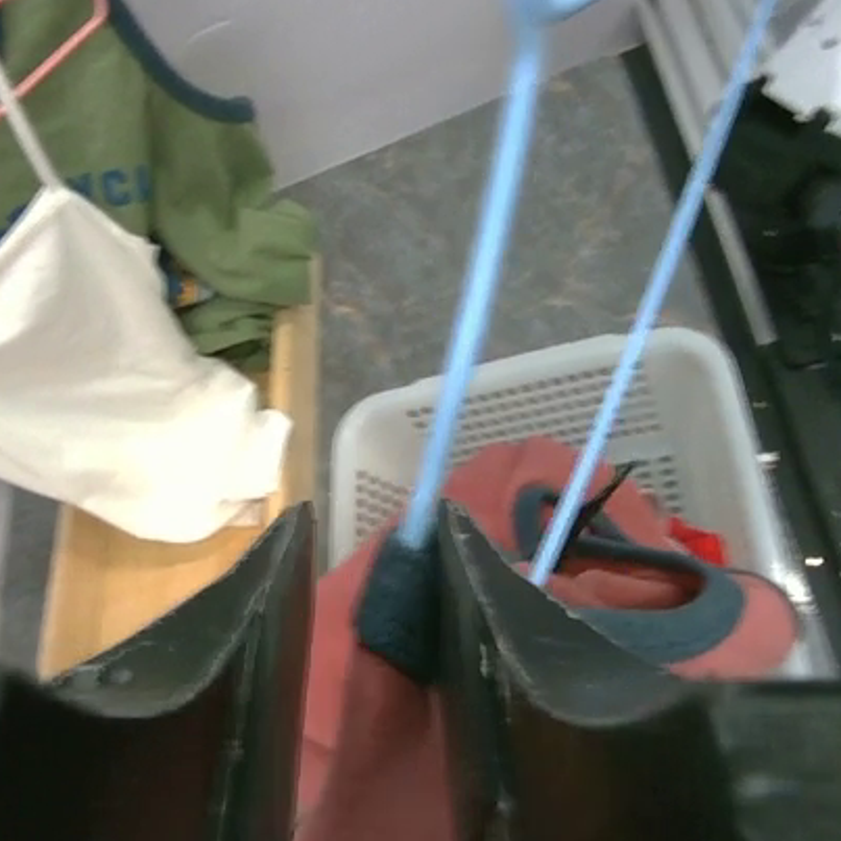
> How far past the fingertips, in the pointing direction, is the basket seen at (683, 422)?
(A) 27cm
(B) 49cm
(A)
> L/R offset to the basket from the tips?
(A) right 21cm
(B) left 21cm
(A)
